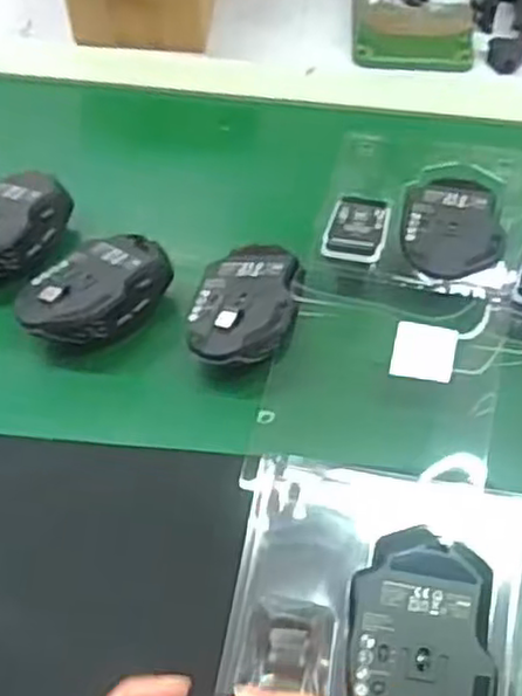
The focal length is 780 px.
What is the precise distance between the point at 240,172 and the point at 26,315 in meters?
0.380

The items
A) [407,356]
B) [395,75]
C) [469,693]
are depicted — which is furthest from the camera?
[395,75]

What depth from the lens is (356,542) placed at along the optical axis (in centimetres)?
40.9

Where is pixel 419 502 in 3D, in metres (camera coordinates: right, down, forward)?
(0.090, 0.088, 0.425)

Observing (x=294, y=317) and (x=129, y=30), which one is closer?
(x=294, y=317)

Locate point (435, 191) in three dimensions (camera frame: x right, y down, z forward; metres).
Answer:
(0.138, -0.117, 0.622)

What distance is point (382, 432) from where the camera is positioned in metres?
0.509

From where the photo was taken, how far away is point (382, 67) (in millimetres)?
779

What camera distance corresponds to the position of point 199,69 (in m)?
0.797

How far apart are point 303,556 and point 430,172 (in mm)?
354

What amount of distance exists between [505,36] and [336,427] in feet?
1.615

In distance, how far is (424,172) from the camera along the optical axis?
637 millimetres

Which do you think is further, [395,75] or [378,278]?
[395,75]

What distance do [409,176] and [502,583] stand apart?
1.152 ft

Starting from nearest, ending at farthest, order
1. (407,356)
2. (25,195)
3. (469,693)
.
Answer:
(469,693) < (407,356) < (25,195)

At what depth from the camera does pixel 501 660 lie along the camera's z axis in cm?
38.0

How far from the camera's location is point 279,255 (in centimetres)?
58.0

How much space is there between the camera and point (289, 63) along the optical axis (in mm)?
787

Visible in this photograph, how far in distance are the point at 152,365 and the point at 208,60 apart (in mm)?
346

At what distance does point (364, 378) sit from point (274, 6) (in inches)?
18.60

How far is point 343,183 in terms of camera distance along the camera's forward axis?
2.074ft

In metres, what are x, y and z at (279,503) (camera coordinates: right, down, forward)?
(0.011, 0.087, 0.421)

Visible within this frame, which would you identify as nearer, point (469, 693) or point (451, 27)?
point (469, 693)
